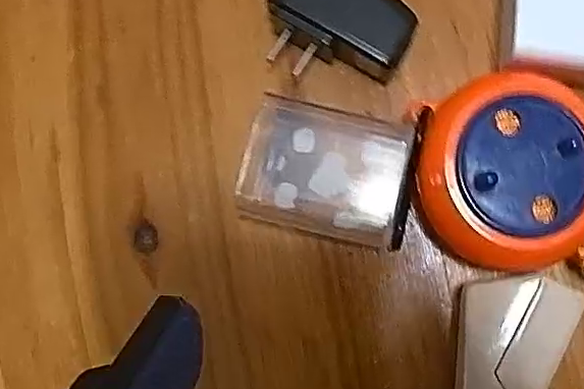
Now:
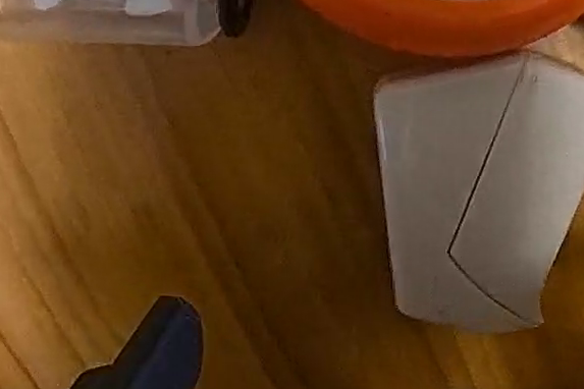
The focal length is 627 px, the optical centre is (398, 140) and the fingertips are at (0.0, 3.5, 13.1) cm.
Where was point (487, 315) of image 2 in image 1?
out of view
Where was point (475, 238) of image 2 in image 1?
[509, 367]
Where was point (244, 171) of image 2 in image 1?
[378, 326]
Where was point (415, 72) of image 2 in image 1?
[485, 279]
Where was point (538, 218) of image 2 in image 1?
[543, 361]
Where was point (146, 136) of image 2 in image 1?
[323, 295]
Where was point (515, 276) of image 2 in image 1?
out of view
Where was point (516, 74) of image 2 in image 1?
[536, 282]
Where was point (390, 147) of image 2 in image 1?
[471, 313]
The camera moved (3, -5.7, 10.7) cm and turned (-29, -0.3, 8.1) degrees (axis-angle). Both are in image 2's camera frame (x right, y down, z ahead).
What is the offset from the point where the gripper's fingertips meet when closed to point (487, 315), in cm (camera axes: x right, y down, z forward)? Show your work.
Same point in image 1: out of view, so can't triangulate
Depth: about 12.6 cm
Right of the camera = (x - centre x) * depth / focal length = (487 - 398) * 12.6 / 627 = 1.8 cm
Down from the camera = (y - centre y) * depth / focal length = (315 - 140) * 12.6 / 627 = 3.5 cm
Offset = (right, down, depth) - fingertips = (1.8, 3.5, 12.6) - (0.0, 3.5, 13.1) = (1.8, 0.0, -0.5) cm
Would closing now pinch that exact spot? yes
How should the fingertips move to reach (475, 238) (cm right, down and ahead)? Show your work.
Same point in image 1: (509, 367)
Lens distortion: too large to triangulate
Depth: about 12.1 cm
Right of the camera = (x - centre x) * depth / focal length = (475 - 398) * 12.1 / 627 = 1.5 cm
Down from the camera = (y - centre y) * depth / focal length = (238 - 140) * 12.1 / 627 = 1.9 cm
Offset = (right, down, depth) - fingertips = (1.5, 1.9, 12.1) - (0.0, 3.5, 13.1) = (1.5, -1.6, -1.0) cm
Would closing now pinch that exact spot? maybe
